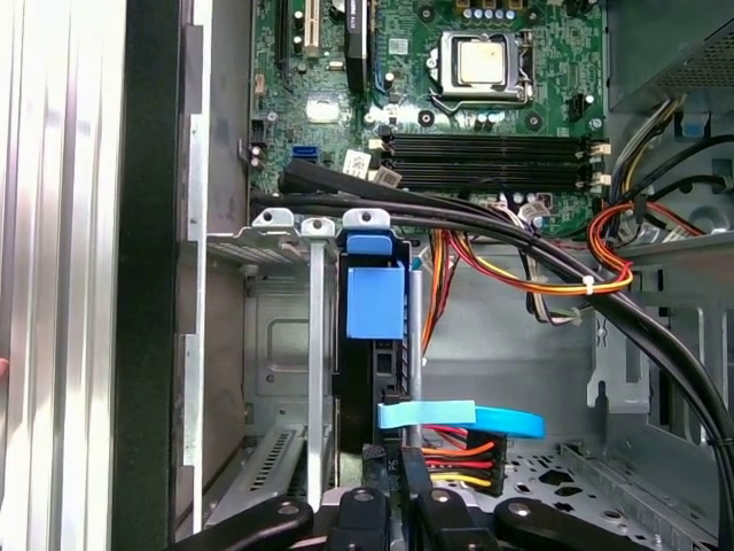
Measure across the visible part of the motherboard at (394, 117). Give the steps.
Actual size ≈ 24.5 cm
Edges: (250, 117), (603, 117)
Apparent size = 603 - 250 = 353 px
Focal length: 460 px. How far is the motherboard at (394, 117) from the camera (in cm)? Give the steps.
Depth = focal length * actual size / apparent size = 460 * 24.5 / 353 = 31.9 cm
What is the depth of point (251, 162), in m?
0.302
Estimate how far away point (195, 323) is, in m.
0.156
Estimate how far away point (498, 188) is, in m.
0.302
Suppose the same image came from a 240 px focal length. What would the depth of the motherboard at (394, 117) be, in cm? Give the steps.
Depth = focal length * actual size / apparent size = 240 * 24.5 / 353 = 16.7 cm
